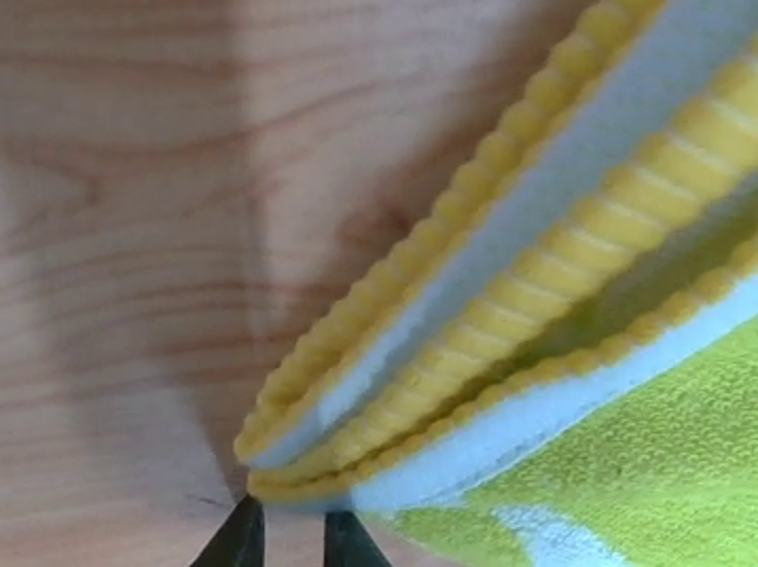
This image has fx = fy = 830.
Right now, the towel at x=648, y=379 is 7 cm from the gripper tips.
